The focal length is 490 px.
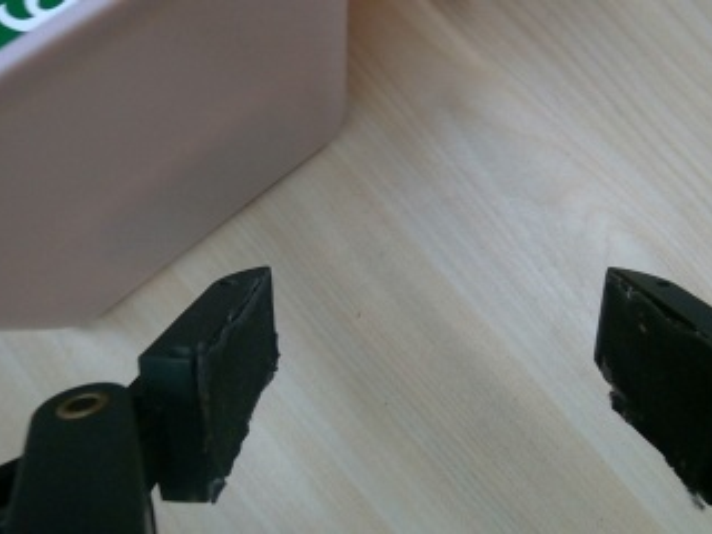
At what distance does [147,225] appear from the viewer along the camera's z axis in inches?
5.95

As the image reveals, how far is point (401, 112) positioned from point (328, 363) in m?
0.110

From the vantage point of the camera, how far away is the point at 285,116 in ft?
0.502

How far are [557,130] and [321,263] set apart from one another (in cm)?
11.8

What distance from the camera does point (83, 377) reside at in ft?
0.630

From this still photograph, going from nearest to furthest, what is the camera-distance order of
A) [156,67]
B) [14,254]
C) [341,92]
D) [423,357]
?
[156,67] → [14,254] → [341,92] → [423,357]

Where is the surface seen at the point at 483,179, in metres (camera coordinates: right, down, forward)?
(0.055, -0.037, 0.202)

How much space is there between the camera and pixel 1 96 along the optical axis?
0.077 metres

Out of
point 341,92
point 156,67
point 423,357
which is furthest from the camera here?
point 423,357

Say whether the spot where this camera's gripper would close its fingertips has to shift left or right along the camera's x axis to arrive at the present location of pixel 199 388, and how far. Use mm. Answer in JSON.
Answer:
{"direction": "left", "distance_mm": 39}

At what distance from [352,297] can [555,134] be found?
0.113m

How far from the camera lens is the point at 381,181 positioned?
202 millimetres

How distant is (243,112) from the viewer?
0.133m

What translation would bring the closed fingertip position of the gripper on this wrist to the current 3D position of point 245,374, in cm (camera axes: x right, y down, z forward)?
(-3.6, 1.2, -2.7)

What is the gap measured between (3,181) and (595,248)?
0.647 feet

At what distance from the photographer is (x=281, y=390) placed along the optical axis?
0.191 m

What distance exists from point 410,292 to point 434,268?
14 millimetres

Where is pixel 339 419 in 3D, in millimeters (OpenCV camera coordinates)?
(-6, 59, 190)

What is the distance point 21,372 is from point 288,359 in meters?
0.100

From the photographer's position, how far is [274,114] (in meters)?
0.147

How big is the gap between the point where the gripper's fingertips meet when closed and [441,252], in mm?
90

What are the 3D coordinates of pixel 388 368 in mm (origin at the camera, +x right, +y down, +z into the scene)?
(13, 40, 192)

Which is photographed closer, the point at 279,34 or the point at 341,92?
the point at 279,34

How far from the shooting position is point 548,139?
20.5 cm

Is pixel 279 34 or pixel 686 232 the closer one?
pixel 279 34

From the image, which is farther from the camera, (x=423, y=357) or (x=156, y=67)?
(x=423, y=357)

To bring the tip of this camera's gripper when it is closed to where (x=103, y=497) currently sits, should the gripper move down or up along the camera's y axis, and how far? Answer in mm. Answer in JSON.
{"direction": "down", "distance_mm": 17}
